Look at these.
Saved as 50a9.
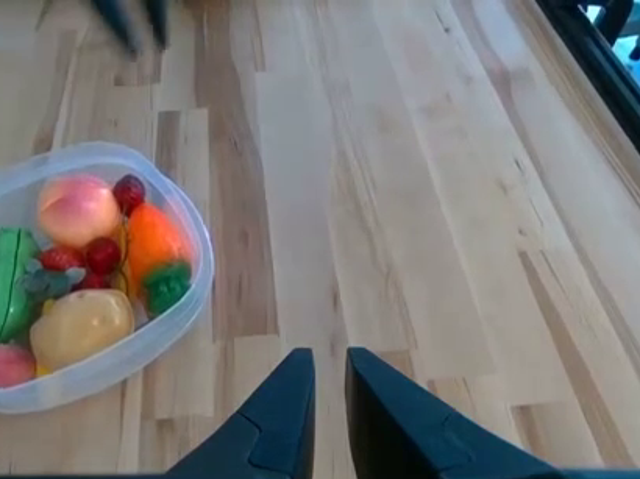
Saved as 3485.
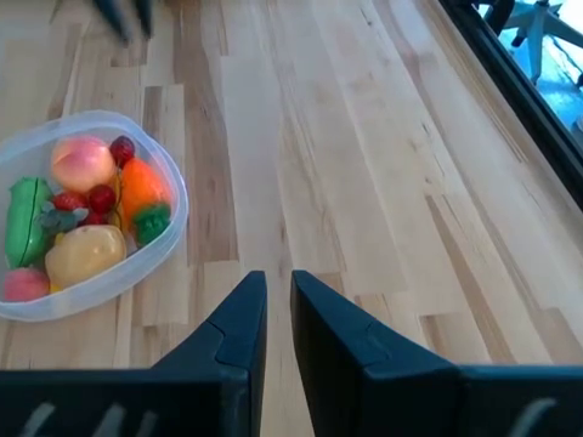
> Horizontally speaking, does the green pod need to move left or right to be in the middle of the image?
right
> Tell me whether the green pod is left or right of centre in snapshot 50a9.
left
